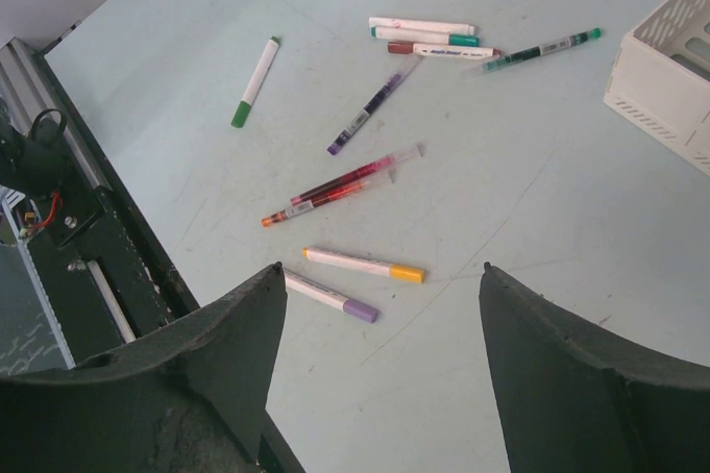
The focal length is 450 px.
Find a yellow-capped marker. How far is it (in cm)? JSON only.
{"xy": [363, 264], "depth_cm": 42.3}
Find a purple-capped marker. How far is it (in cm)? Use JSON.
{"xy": [329, 294], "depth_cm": 42.1}
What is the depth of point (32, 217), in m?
0.557
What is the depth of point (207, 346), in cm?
8.3
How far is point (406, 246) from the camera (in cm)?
42.6
